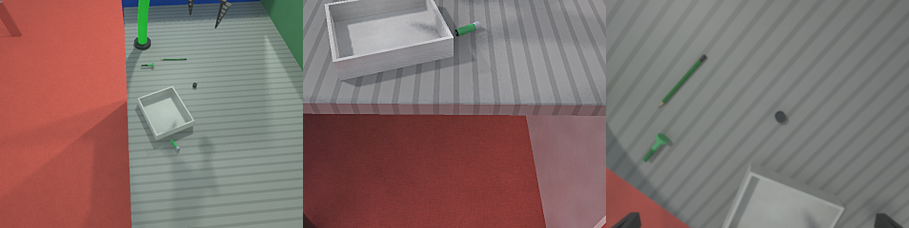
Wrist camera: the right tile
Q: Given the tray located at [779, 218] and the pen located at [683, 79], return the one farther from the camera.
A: tray
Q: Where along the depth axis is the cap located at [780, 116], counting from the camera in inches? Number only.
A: 15.1
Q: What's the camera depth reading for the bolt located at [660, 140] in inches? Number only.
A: 15.2
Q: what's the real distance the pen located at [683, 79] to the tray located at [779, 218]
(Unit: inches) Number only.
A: 13.5
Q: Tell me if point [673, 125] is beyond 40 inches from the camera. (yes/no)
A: No.
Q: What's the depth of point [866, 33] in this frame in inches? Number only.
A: 14.7
